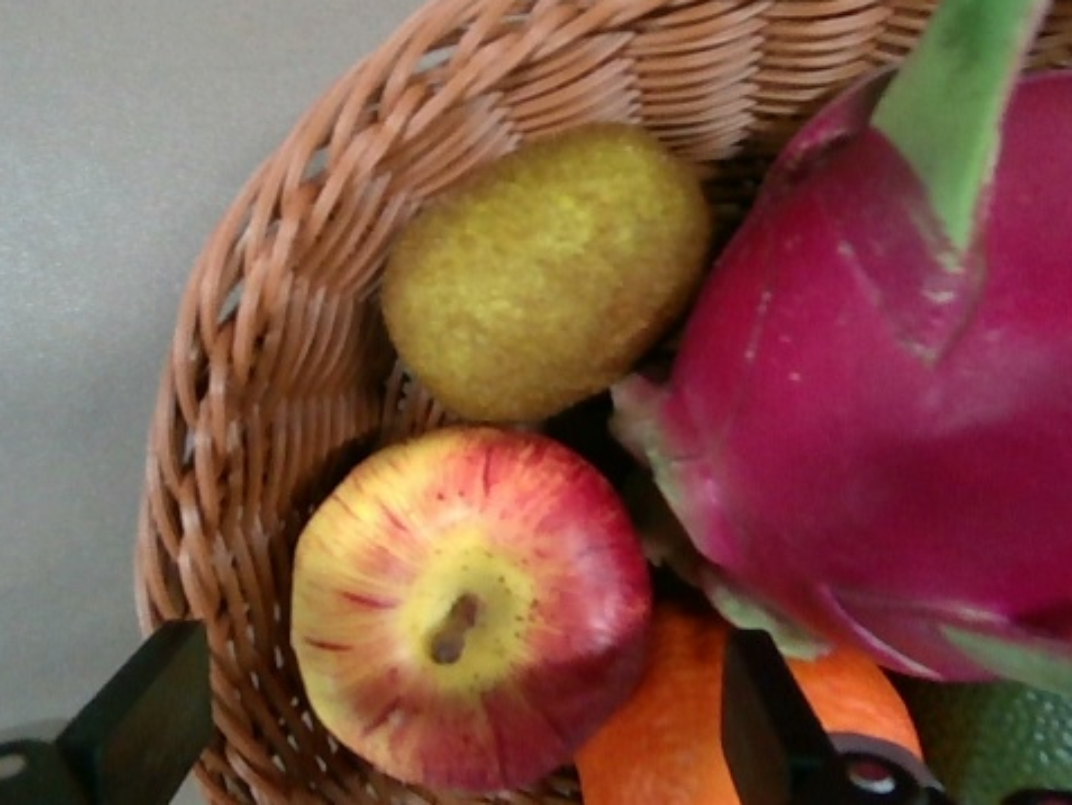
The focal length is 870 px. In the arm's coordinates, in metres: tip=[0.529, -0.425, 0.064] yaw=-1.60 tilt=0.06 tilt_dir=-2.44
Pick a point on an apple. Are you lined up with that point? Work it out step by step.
Apple: at (464, 605)
Spot straight below the gripper: (467, 678)
Gap right in the picture ≈ 0.001 m
Gap up in the picture ≈ 0.017 m
Picture right, in the arm's axes = (cos(yaw), sin(yaw)) = (cos(-1.60), sin(-1.60)) = (-0.029, -1.000)
Picture up, in the arm's axes = (-sin(yaw), cos(yaw)) = (1.000, -0.029)
Move = gap right × picture right + gap up × picture up = 0.001 × (-0.029, -1.000) + 0.017 × (1.000, -0.029) = (0.017, -0.001) m
Goal = tip + move = (0.529, -0.425) + (0.017, -0.001) = (0.546, -0.426) m
Distance to move = √(0.017² + (-0.001)²) = 0.017 m
Lined up (within 0.02 m)? 0.017 < 0.02, so yes
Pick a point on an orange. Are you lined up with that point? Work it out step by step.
Orange: at (664, 790)
Spot straight below the gripper: (467, 678)
Gap right in the picture ≈ 0.037 m
Gap up in the picture ≈ -0.022 m
Picture right, in the arm's axes = (cos(yaw), sin(yaw)) = (cos(-1.60), sin(-1.60)) = (-0.029, -1.000)
Picture up, in the arm's axes = (-sin(yaw), cos(yaw)) = (1.000, -0.029)
Move = gap right × picture right + gap up × picture up = 0.037 × (-0.029, -1.000) + (-0.022) × (1.000, -0.029) = (-0.023, -0.036) m
Goal = tip + move = (0.529, -0.425) + (-0.023, -0.036) = (0.506, -0.461) m
Distance to move = √((-0.023)² + (-0.036)²) = 0.043 m
Lined up (within 0.02 m)? 0.043 ≥ 0.02, so no
